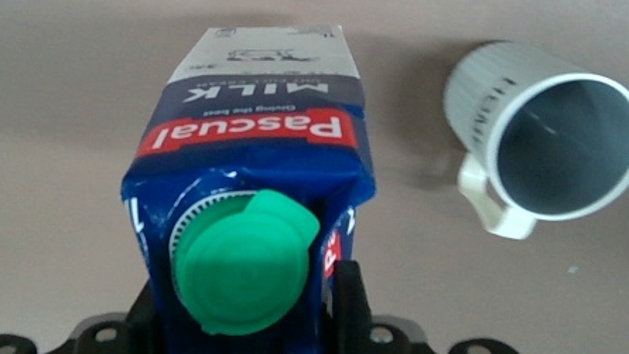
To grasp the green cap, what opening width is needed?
1.3 inches
